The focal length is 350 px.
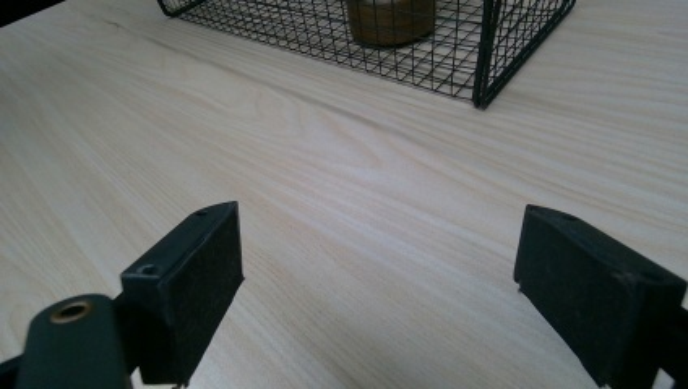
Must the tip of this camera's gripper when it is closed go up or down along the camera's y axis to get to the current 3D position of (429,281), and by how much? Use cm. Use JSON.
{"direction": "down", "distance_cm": 2.9}

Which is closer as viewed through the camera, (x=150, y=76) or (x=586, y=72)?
(x=586, y=72)

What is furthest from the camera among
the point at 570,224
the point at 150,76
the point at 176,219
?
the point at 150,76

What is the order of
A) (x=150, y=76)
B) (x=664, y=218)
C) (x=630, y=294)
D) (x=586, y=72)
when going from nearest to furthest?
(x=630, y=294)
(x=664, y=218)
(x=586, y=72)
(x=150, y=76)

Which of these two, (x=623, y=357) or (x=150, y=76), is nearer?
(x=623, y=357)

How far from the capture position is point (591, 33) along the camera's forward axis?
239 millimetres

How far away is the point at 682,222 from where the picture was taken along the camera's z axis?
0.141 m

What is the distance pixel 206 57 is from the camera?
31.2 cm

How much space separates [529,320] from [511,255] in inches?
1.06

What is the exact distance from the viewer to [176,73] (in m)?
0.301

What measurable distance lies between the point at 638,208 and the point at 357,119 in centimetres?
14.6

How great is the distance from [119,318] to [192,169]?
165mm

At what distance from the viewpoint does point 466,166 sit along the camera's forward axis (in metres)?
0.180

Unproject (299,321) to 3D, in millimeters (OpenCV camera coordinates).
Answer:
(-18, 51, 141)

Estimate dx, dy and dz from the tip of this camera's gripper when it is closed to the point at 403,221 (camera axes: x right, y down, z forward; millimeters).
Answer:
(19, 6, 52)

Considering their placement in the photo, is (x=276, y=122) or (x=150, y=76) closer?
(x=276, y=122)

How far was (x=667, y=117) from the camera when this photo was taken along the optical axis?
0.587 feet

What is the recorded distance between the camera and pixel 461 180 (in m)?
0.174

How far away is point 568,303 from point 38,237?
0.252 metres

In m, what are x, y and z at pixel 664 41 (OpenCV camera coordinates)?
(0.201, -0.096, 0.220)

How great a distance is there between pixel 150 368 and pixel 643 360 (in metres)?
0.091

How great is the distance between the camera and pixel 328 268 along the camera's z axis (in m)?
0.155

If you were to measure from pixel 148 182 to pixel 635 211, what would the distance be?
25.1 centimetres

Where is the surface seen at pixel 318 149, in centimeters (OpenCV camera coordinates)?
(-1.4, -2.6, 20.6)

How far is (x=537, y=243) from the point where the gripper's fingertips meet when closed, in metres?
0.047

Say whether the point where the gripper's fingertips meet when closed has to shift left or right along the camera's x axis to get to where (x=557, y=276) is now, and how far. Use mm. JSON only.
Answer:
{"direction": "right", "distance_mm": 40}

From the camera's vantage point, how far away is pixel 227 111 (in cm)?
25.0
